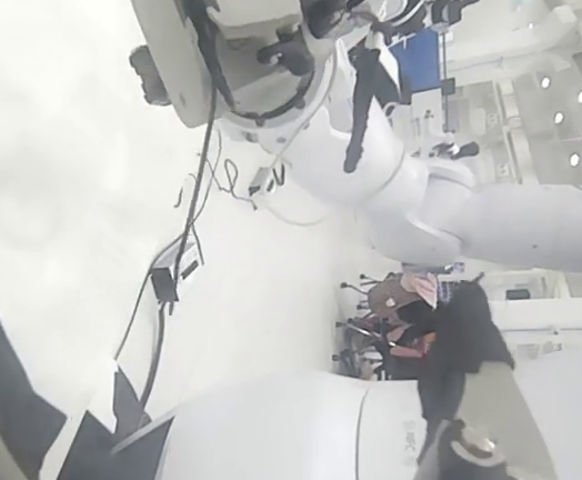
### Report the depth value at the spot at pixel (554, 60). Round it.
The z-distance from the camera to the spot at pixel (554, 60) is 593 cm.

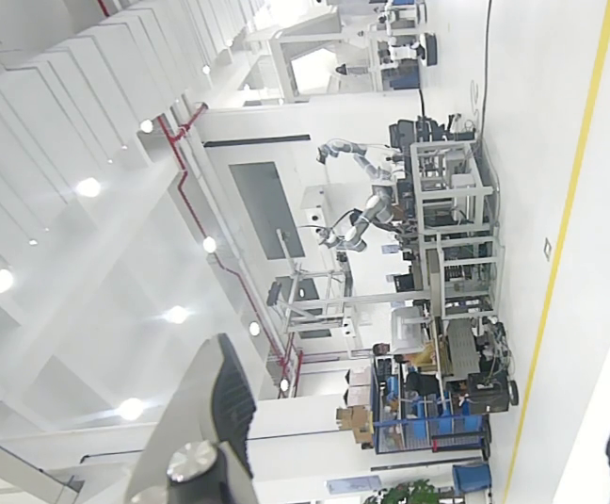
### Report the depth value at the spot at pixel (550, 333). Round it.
The z-distance from the camera to the spot at pixel (550, 333) is 253 cm.

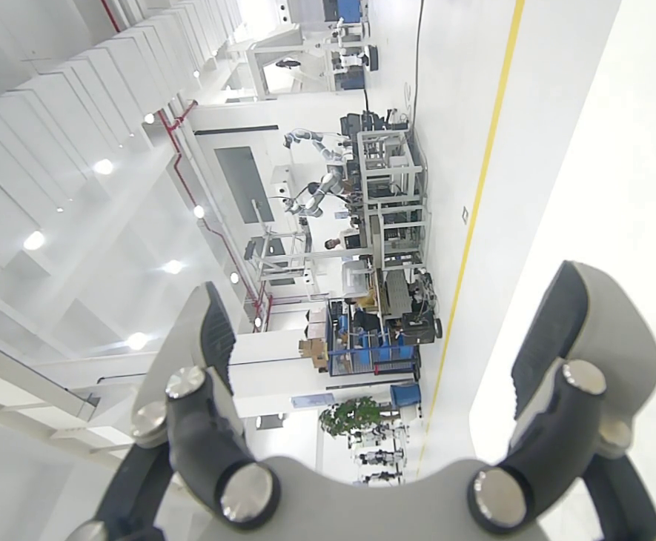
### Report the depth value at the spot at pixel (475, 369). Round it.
The z-distance from the camera to the spot at pixel (475, 369) is 276 cm.

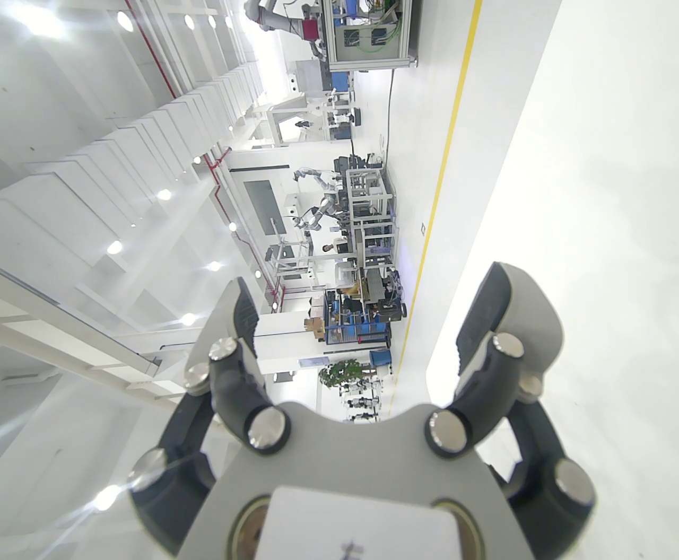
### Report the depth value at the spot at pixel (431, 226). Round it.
The z-distance from the camera to the spot at pixel (431, 226) is 259 cm.

